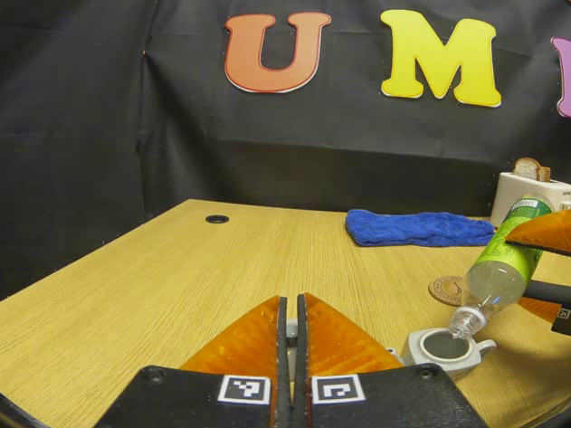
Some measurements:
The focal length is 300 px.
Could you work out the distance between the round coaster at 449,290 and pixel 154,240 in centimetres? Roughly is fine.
50 cm
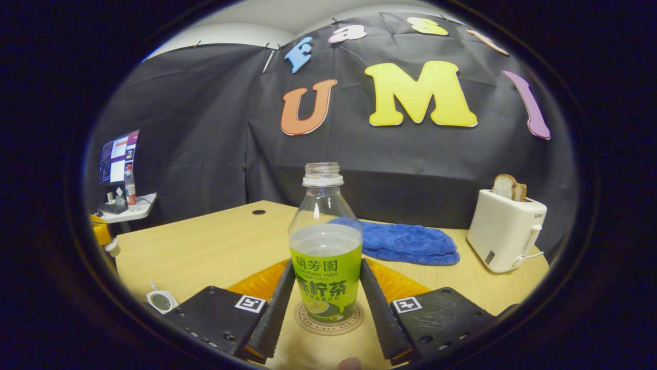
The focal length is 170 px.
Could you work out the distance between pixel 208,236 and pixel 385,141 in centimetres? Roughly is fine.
61 cm
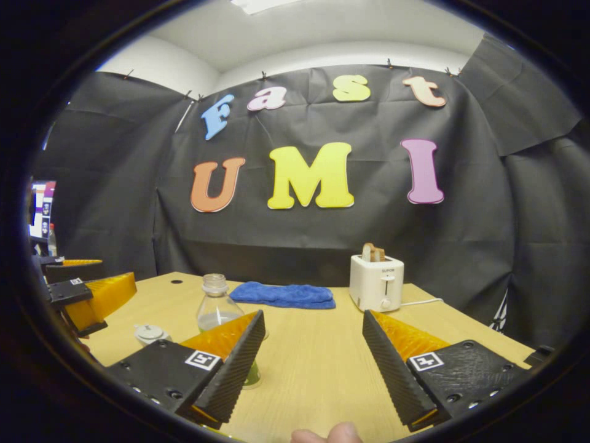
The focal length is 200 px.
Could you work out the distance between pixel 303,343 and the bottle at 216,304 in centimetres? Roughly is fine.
25 cm
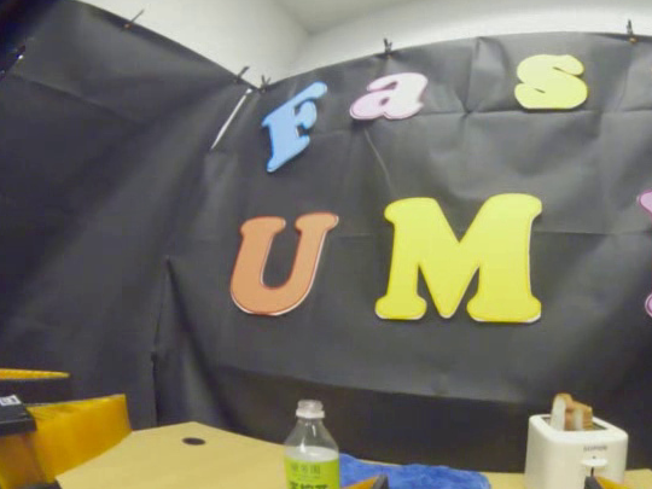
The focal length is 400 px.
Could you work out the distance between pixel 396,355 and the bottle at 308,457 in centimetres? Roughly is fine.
47 cm
